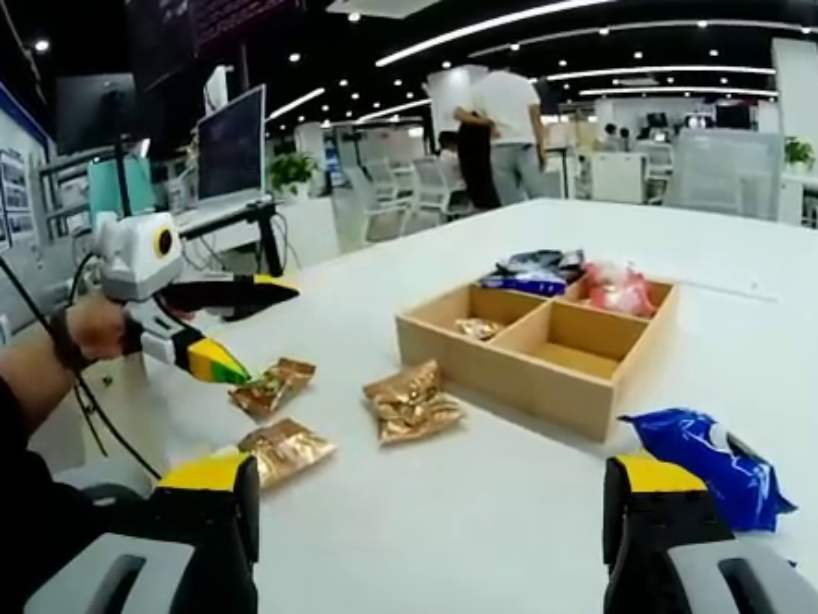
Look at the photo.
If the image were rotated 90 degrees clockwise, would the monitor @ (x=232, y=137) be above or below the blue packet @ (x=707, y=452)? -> above
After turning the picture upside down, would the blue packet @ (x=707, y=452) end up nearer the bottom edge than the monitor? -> no
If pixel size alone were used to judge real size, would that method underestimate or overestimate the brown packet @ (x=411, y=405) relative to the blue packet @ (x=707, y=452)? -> underestimate
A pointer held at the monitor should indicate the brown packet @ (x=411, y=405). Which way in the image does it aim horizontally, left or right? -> right
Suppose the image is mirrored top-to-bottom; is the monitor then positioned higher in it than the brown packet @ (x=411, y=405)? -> no
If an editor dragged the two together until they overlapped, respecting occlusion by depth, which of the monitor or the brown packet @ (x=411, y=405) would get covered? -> the monitor
